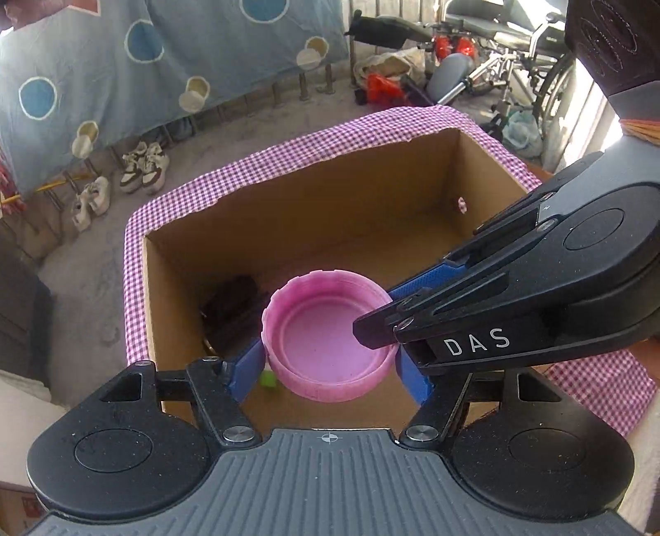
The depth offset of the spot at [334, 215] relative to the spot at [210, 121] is -100.1 centimeters.
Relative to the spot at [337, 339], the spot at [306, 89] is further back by 119.9 centimeters.
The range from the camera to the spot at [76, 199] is 103.6 centimeters.
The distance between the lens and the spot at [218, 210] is 22.9 centimeters.
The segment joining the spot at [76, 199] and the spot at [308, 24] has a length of 130.8 centimeters.
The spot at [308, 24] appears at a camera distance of 103.0 centimeters.
